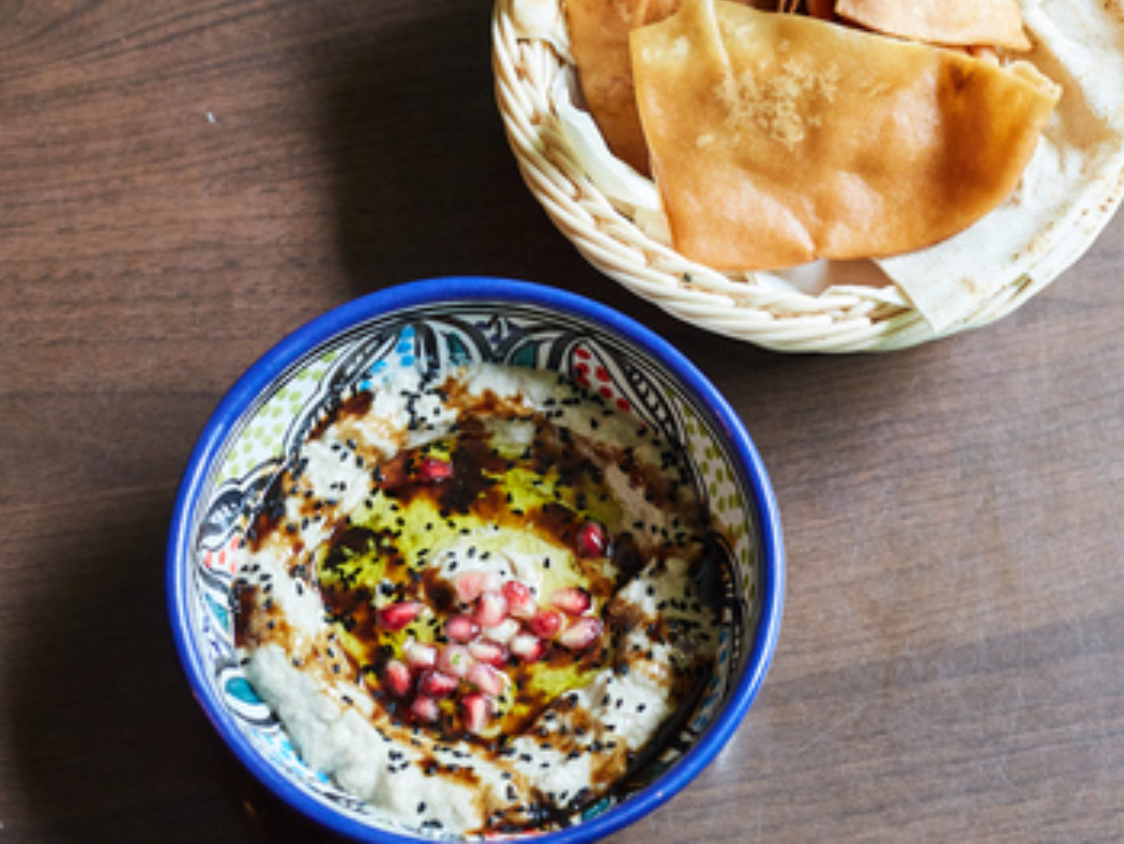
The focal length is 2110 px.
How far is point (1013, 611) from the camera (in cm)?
64.7
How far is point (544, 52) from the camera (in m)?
0.653
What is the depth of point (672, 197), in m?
0.643
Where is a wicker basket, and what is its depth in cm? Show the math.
Location: (724, 290)
Edge pixels: (518, 162), (1013, 309)
Size in the image = √((1013 - 518)² + (309 - 162)²) = 516 px
Physical size ≈ 15.3 cm
Depth = focal length · physical size / size in the image = 2110 · 15.3 / 516 = 62.6 cm
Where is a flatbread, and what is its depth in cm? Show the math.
Location: (823, 136)
Edge pixels: (643, 123), (1032, 152)
Size in the image = √((1032 - 643)² + (152 - 123)²) = 390 px
Physical size ≈ 12.1 cm
Depth = focal length · physical size / size in the image = 2110 · 12.1 / 390 = 65.5 cm
